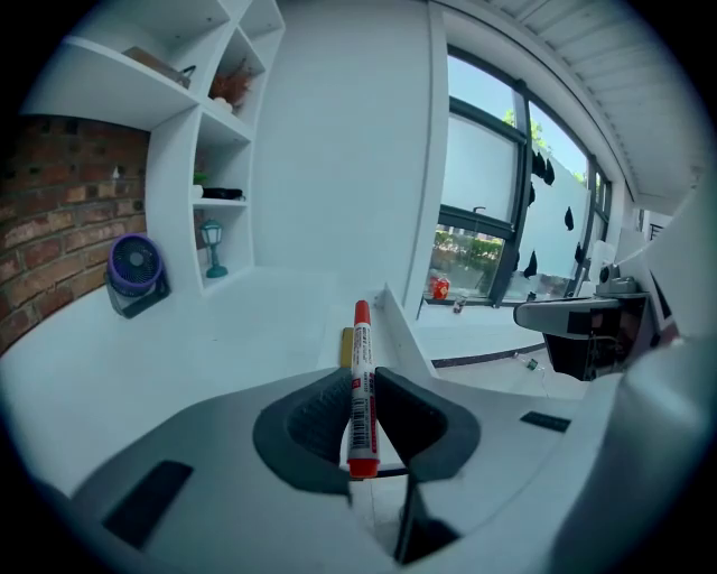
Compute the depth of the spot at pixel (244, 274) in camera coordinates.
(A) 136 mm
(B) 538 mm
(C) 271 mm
(B)
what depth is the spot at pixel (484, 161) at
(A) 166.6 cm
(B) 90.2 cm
(B)
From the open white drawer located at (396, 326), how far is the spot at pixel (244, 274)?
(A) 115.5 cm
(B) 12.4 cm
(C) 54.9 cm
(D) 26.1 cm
(C)
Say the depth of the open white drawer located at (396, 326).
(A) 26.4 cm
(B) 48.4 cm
(B)
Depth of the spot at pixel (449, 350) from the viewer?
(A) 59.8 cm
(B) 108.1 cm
(B)
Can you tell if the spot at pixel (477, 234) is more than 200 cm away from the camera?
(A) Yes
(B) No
(B)
